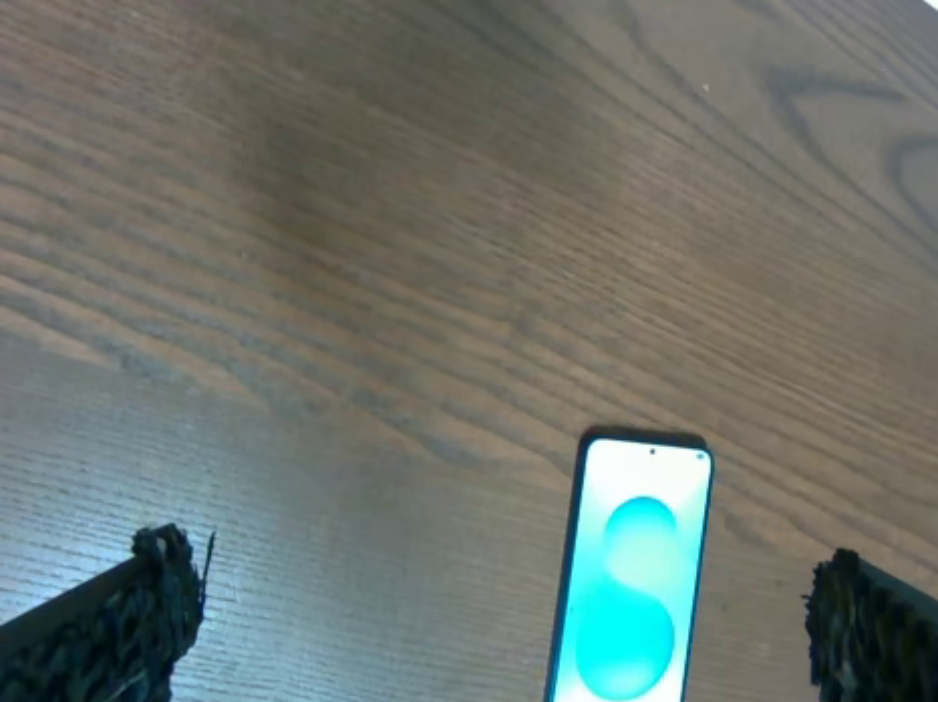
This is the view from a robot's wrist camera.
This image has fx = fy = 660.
Operator: Quick one: lateral offset from the jaws to the phone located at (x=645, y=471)? A rough figure will do.
Robot: 0.07 m right
Operator: how much further does the gripper need to advance to be level with the phone
A rough figure will do.
Robot: 0.20 m
